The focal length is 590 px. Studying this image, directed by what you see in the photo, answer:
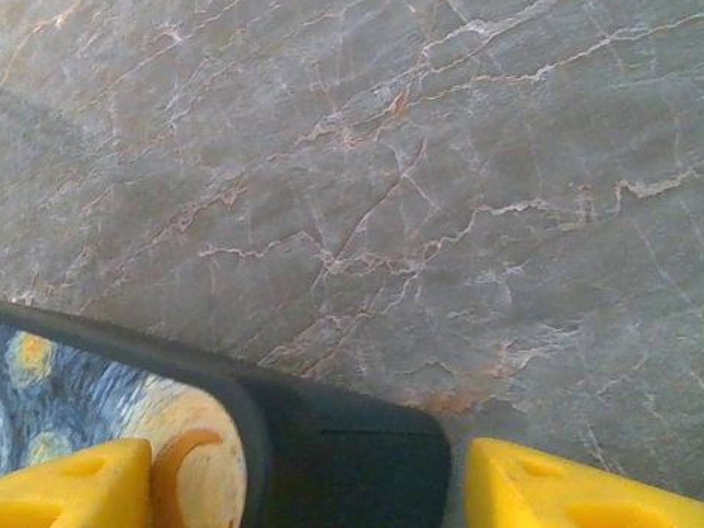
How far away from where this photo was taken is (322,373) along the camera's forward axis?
170 millimetres

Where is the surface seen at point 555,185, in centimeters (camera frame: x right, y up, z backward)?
(5.0, 1.9, -14.9)

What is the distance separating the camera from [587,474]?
3.15 inches

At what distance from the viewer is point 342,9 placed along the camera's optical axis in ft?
0.666

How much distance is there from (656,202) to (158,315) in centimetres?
16.2

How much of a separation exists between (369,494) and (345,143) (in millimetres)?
114

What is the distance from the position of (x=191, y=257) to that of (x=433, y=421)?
0.109 m

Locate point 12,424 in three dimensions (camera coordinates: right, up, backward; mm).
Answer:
(-70, -33, -116)

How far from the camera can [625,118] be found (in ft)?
0.473

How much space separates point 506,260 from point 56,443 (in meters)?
0.109

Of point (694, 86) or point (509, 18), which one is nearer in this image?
point (694, 86)

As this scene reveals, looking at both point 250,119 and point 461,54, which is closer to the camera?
point 461,54

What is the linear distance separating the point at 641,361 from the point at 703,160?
4.6 cm

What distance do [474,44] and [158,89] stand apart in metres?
0.144

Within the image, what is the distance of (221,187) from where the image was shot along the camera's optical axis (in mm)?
212

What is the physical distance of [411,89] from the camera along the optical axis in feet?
0.586

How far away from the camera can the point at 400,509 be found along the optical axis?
0.392 feet

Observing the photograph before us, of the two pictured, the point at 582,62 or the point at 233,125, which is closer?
the point at 582,62

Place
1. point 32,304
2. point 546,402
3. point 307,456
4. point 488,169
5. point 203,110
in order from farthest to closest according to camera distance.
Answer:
point 32,304 → point 203,110 → point 488,169 → point 546,402 → point 307,456

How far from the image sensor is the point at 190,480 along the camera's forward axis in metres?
0.085

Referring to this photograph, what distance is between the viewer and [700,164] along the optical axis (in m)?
0.133

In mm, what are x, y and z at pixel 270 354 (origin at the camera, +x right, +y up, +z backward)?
(-26, -28, -182)

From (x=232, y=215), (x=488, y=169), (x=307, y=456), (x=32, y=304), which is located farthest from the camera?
(x=32, y=304)
